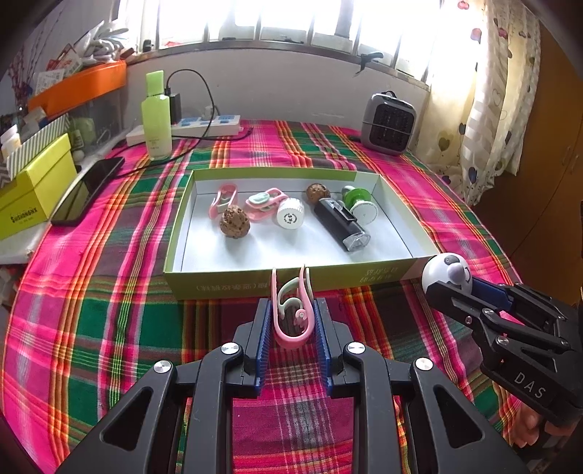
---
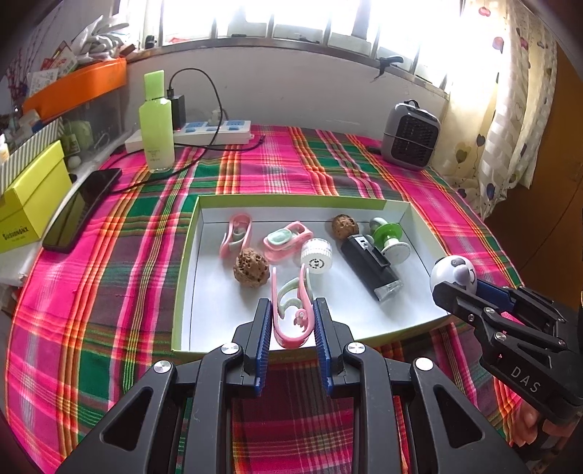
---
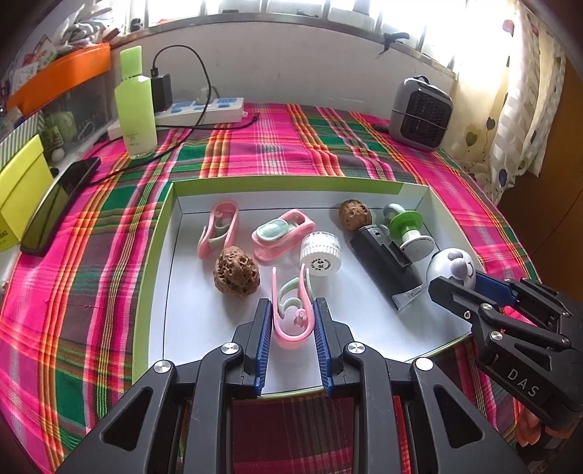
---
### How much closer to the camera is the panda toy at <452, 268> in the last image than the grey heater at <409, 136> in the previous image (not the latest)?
23.0 centimeters

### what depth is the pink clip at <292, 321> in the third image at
11.3 centimeters

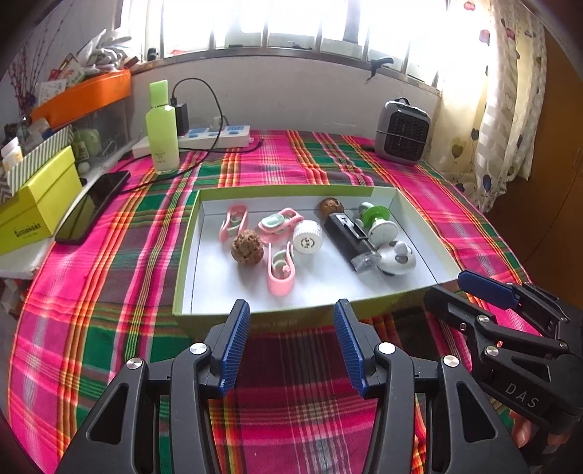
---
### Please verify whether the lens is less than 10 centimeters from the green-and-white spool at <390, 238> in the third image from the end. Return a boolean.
false

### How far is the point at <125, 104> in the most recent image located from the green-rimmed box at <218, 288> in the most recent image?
60.4 centimeters

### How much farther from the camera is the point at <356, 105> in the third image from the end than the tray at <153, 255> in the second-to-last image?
39.8 centimeters

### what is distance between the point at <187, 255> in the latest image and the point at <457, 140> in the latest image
79.6 centimeters

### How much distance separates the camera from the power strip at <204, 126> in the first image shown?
37.1 centimeters

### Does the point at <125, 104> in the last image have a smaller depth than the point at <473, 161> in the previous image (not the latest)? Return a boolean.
true

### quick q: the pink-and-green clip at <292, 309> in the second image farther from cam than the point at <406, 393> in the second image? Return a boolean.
true

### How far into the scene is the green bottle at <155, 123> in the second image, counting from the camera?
23.1 centimeters

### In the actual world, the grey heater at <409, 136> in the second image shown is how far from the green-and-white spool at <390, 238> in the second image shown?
29.0 centimeters

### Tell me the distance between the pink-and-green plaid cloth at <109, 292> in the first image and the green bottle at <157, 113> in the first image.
27.6 centimeters

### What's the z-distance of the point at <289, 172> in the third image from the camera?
23.2 centimeters

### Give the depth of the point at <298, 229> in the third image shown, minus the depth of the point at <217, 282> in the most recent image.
-3.0 centimeters

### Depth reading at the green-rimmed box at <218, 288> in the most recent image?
17.8 centimeters

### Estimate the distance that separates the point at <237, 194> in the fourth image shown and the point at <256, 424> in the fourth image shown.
21.3 centimeters

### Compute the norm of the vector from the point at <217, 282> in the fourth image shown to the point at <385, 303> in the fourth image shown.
13.7 centimeters

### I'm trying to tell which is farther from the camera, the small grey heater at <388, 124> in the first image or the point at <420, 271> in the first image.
the small grey heater at <388, 124> in the first image

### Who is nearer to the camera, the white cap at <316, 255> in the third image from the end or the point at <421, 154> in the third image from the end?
the white cap at <316, 255> in the third image from the end

